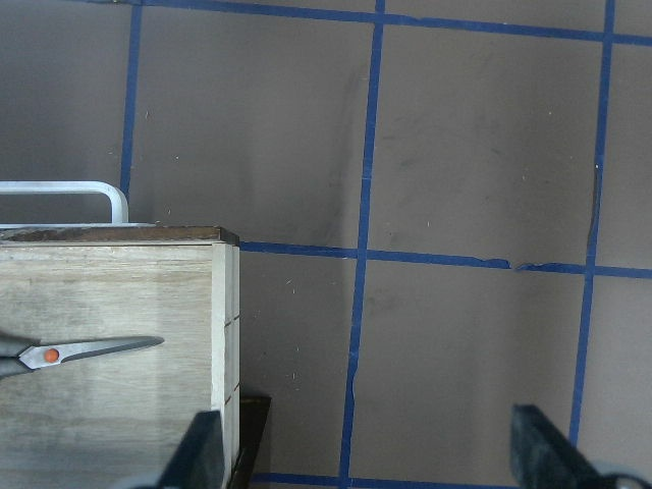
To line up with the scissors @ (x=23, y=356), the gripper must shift left.
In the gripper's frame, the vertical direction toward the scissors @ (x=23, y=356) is down.
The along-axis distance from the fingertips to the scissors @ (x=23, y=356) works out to 18.7 centimetres.
